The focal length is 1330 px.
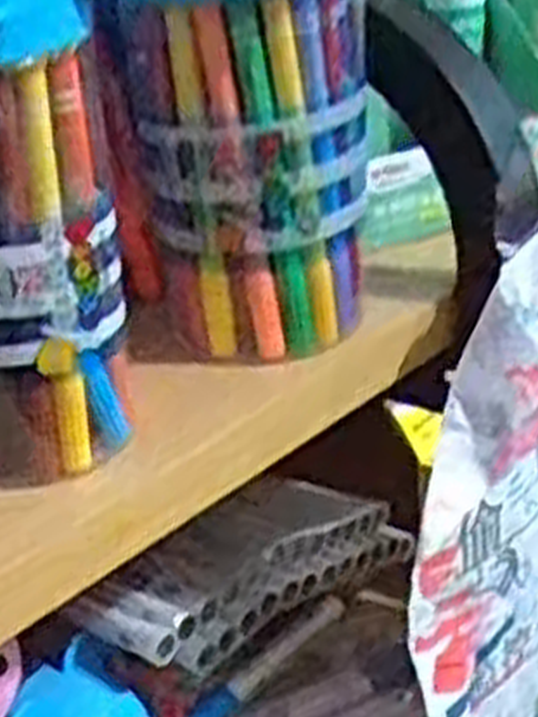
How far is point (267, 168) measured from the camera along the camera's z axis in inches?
19.19

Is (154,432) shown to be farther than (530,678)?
No

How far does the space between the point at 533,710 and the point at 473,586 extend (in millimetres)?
115

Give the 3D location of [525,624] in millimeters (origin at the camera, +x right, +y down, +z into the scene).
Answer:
(119, 123, 609)

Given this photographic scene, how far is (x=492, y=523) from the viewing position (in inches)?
22.19

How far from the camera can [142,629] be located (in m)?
0.616

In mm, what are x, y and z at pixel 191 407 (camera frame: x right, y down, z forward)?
(-29, 18, 493)

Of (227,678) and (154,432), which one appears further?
(227,678)

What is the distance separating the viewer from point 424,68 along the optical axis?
53.7 centimetres

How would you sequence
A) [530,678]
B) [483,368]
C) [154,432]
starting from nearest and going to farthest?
[154,432], [483,368], [530,678]

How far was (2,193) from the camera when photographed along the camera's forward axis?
0.418 m

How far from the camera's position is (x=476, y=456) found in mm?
540

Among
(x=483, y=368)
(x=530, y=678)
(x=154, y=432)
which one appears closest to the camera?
(x=154, y=432)

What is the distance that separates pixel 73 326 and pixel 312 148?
0.396 feet

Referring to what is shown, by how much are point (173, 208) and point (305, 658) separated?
11.29 inches

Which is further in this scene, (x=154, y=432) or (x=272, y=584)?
(x=272, y=584)

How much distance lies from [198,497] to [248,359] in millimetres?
76

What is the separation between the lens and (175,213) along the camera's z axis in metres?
0.508

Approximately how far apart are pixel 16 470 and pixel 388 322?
6.80 inches

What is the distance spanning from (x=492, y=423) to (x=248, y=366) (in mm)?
101

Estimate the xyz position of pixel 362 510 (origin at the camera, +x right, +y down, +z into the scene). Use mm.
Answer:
(52, 85, 739)

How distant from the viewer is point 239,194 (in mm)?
492

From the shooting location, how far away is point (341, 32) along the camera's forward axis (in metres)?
0.502
